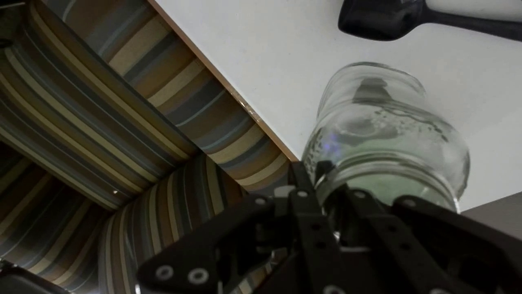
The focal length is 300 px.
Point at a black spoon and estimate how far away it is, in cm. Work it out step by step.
Position in the image: (376, 19)
Endpoints: (339, 20), (501, 20)
Apparent size = 501 - 339 = 162 px
True size ≈ 16.7 cm
Depth = focal length * true size / apparent size = 300 * 16.7 / 162 = 30.9 cm
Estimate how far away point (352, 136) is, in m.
0.177
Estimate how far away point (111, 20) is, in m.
0.376
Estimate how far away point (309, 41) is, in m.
0.333
